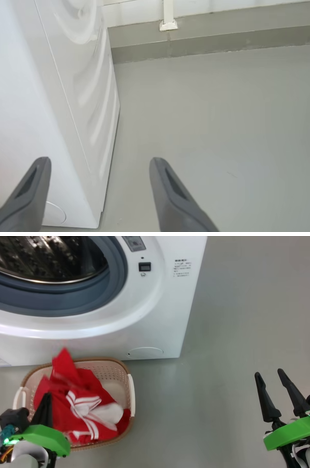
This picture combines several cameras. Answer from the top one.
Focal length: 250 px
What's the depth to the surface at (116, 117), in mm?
Approximately 659 mm.
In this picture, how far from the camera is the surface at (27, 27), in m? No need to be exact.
Approximately 0.22 m.
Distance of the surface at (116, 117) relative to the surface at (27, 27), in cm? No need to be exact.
Approximately 45 cm.
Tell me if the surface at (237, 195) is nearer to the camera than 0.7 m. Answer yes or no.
Yes.
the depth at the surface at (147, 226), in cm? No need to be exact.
Approximately 46 cm.
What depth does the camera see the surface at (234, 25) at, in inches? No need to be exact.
Approximately 37 in.
